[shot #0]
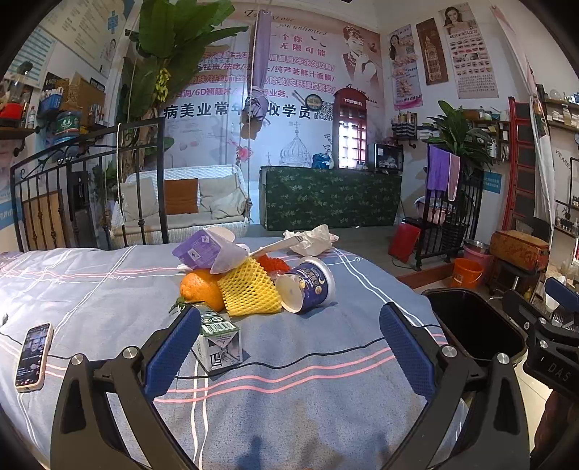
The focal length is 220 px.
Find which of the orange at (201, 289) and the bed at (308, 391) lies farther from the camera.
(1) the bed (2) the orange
(2) the orange
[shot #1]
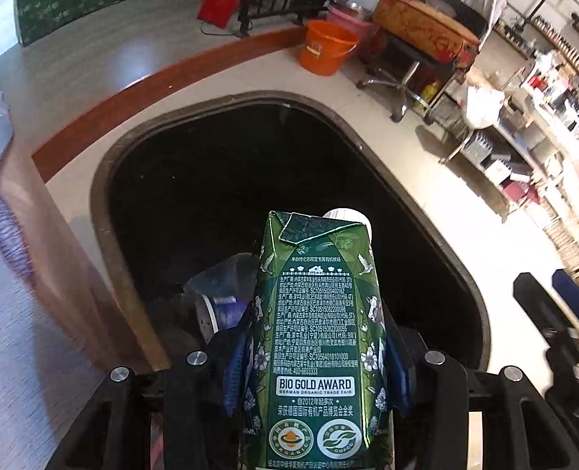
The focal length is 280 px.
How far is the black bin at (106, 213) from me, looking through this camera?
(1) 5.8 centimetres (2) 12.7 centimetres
(2) 12.7 centimetres
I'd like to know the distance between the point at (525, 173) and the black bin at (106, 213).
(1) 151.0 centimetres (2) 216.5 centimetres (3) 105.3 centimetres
(1) 151.0 centimetres
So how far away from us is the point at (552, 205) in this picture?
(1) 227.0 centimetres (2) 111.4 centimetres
(2) 111.4 centimetres
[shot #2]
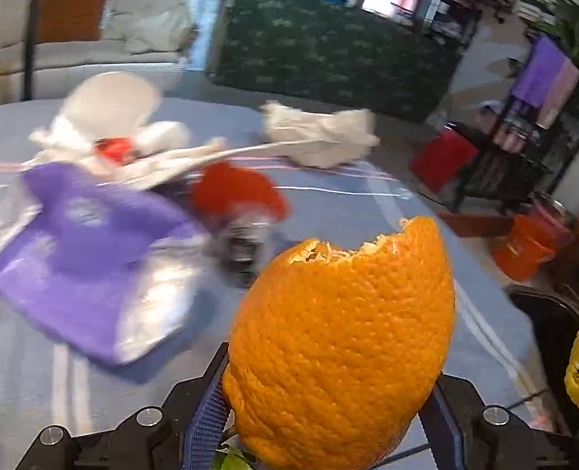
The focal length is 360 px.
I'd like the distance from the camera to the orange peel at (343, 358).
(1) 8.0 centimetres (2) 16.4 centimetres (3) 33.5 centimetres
(1) 8.0 centimetres
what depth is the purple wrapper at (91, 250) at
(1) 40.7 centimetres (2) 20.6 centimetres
(2) 20.6 centimetres
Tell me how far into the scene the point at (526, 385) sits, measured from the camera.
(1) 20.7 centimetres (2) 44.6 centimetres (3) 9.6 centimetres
(1) 20.7 centimetres
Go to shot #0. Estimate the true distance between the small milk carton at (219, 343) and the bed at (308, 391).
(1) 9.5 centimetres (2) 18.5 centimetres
(1) 9.5 centimetres
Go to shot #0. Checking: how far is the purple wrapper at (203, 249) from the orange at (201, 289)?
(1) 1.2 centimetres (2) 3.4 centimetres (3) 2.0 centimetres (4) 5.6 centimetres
(4) 5.6 centimetres
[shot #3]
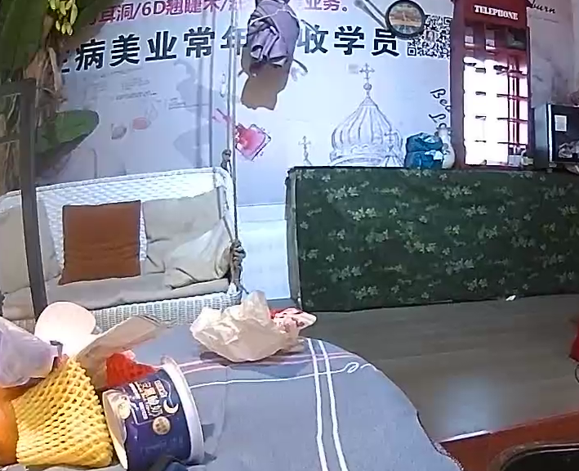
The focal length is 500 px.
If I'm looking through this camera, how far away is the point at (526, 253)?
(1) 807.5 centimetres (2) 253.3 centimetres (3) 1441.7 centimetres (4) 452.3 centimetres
(2) 253.3 centimetres
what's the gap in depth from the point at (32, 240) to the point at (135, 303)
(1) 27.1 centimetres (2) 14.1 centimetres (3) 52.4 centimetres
(3) 52.4 centimetres
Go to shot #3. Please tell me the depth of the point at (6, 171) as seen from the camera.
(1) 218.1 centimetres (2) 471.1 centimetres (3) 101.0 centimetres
(1) 218.1 centimetres
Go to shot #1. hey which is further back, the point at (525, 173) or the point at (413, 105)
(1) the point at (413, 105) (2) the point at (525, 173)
(1) the point at (413, 105)
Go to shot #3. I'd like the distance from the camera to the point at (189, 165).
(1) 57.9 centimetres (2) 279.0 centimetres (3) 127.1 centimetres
(2) 279.0 centimetres
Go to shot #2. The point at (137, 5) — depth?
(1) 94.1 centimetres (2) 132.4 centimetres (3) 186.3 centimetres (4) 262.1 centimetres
(2) 132.4 centimetres
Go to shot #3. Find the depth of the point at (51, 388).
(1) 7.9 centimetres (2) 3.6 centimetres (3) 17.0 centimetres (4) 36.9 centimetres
(4) 36.9 centimetres
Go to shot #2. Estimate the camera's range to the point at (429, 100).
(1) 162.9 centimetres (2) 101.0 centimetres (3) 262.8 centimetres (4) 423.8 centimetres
(3) 262.8 centimetres
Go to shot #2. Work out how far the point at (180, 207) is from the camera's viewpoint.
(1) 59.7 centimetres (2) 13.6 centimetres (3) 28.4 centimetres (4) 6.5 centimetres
(3) 28.4 centimetres
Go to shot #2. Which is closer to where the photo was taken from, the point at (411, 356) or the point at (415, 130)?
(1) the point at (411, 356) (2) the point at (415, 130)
(1) the point at (411, 356)
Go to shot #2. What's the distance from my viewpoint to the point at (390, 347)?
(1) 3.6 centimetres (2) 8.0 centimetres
(2) 8.0 centimetres
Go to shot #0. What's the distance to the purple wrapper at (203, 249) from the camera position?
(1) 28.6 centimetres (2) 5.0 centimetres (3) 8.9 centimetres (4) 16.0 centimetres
(1) 28.6 centimetres
